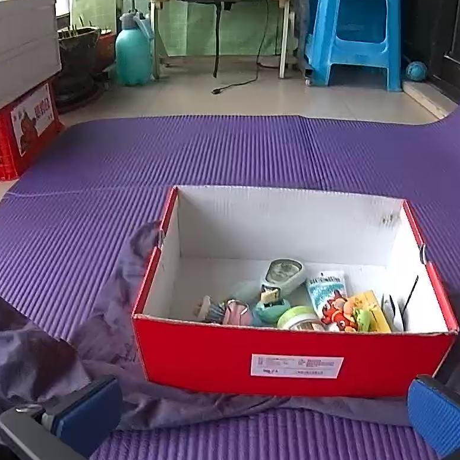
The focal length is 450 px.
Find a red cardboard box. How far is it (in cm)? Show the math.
Location: (295, 362)
Edge pixels: (141, 286), (447, 298)
Span in the image = sqrt((447 - 141)^2 + (298 - 286)^2) = 306 px
Actual span ≈ 27.8 cm
Distance = focal length * actual span / span in the image = 450 * 27.8 / 306 = 40.9 cm
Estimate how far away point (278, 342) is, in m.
0.36
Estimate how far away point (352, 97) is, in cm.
134.9
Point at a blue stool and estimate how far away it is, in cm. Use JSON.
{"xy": [354, 32], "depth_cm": 142.2}
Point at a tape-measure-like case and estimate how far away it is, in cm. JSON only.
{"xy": [284, 273], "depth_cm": 51.5}
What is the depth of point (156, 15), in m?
1.42
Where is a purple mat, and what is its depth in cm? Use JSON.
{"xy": [301, 163], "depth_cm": 87.0}
